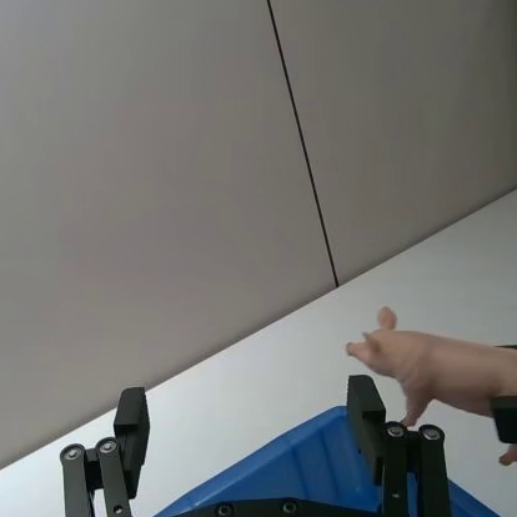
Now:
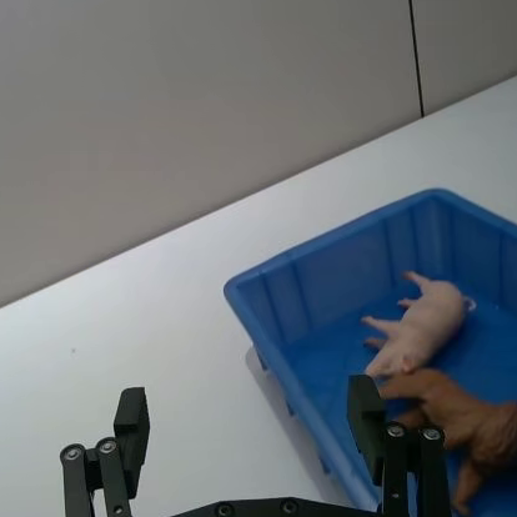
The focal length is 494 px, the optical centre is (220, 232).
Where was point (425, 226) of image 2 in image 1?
[338, 449]
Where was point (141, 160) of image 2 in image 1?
[45, 355]
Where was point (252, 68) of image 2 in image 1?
[164, 253]
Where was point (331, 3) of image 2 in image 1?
[238, 189]
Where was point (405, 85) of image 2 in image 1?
[317, 258]
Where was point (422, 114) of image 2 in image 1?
[336, 283]
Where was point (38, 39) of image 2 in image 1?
out of view
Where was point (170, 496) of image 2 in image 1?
out of view
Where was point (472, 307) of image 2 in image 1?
out of view
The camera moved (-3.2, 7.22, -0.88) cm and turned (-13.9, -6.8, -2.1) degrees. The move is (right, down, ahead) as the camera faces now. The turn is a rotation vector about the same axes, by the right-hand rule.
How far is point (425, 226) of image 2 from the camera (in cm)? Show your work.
Match in image 1: (338, 449)
Lens distortion: small
With the camera's turn undone = (338, 449) rotated by (13.9, 6.8, 2.1) degrees = (385, 327)
Parallax in y = 327 − 226 = 101 px
Pixels from centre = 327 − 232 = 95 px
Depth = (focal length × move down − pixels from centre × move ahead) / parallax = (494 × 7.22 − 95 × (-0.88)) / 101 = (3566.68 − (-83.6)) / 101 = 3650.28 / 101 = 36.1 cm
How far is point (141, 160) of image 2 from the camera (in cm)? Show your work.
Match in image 1: (45, 355)
Lens distortion: small
With the camera's turn undone = (45, 355) rotated by (13.9, 6.8, 2.1) degrees = (111, 226)
Parallax in y = 226 − 160 = 66 px
Pixels from centre = 226 − 232 = -6 px
Depth = (focal length × move down − pixels from centre × move ahead) / parallax = (494 × 7.22 − (-6) × (-0.88)) / 66 = (3566.68 − 5.28) / 66 = 3561.4 / 66 = 54.0 cm
